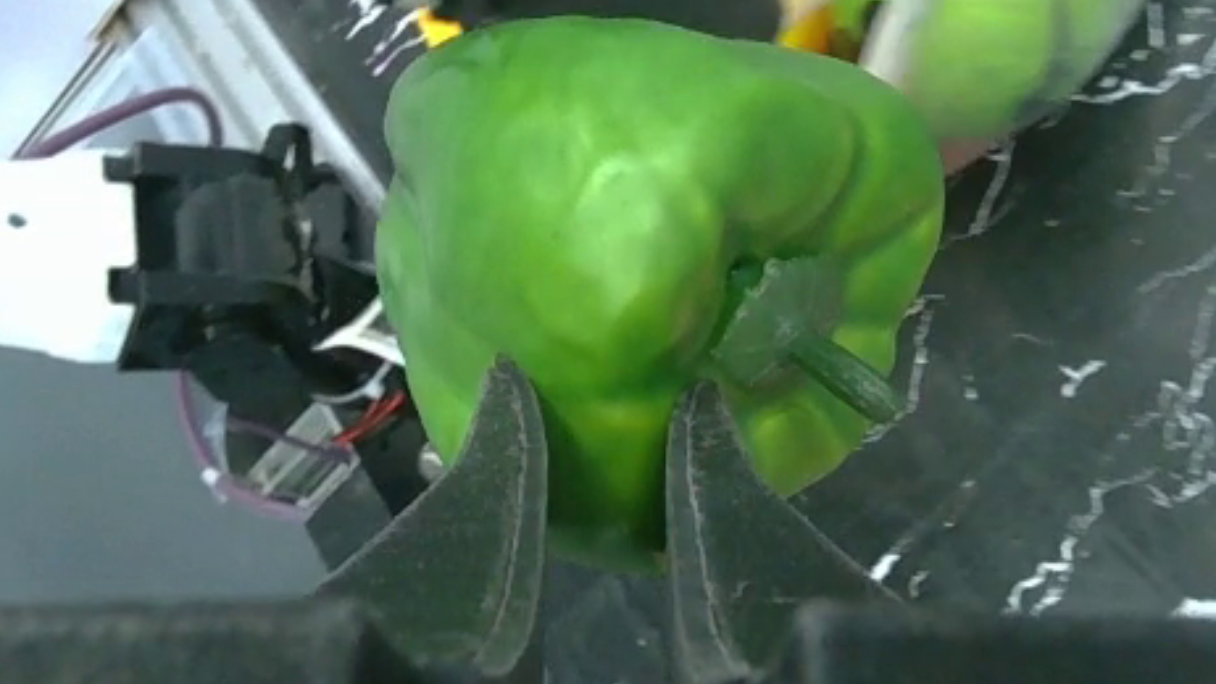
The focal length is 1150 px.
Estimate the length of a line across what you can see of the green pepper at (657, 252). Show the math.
Physical size ~ 6.8 cm
Edge pixels: (634, 567), (674, 26)
Size in pixels = sqrt((674 - 634)**2 + (567 - 26)**2) = 542 px
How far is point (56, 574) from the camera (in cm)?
59.5
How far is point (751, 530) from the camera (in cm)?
9.3
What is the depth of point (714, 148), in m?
0.128
